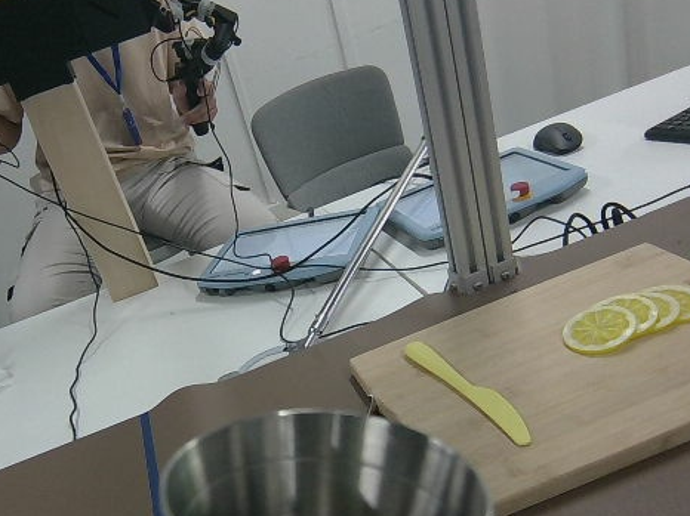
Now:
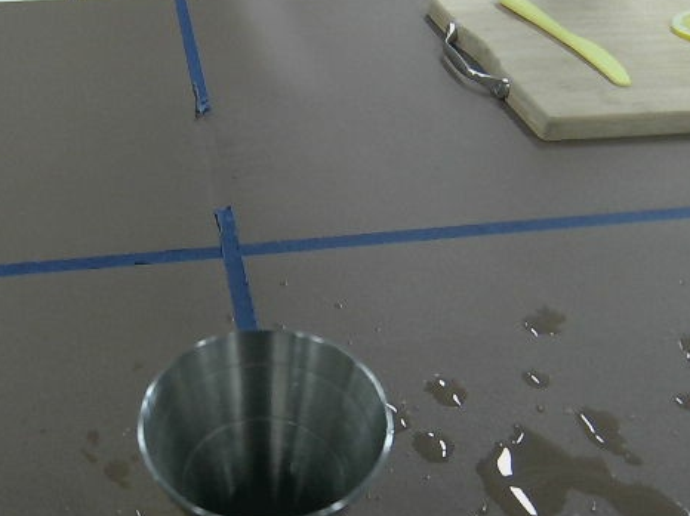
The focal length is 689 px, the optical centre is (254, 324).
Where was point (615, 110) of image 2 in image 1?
[521, 484]
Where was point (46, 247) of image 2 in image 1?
out of view
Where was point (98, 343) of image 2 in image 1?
out of view
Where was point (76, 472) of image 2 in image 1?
out of view
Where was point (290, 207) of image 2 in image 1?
out of view
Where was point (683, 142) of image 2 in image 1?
[596, 492]
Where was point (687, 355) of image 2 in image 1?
out of view
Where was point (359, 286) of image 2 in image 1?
out of view
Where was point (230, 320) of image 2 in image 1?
out of view
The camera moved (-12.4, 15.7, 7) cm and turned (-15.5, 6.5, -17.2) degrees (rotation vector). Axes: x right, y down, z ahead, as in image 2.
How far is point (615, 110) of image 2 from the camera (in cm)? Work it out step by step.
In image 1: (521, 484)
Lens distortion: small
With the camera's turn undone = (521, 484) rotated by (15.5, -6.5, 17.2) degrees = (399, 350)
Disparity in y = 350 - 110 = 240 px
Pixels from centre = 350 - 324 = 26 px
Depth = (focal length * move down - pixels from centre * move ahead) / disparity = (689 * 15.7 - 26 * 7) / 240 = (10817.3 - 182) / 240 = 10635.3 / 240 = 44.3 cm
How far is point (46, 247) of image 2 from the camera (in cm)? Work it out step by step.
In image 1: out of view, so can't triangulate
Depth: about 36.0 cm
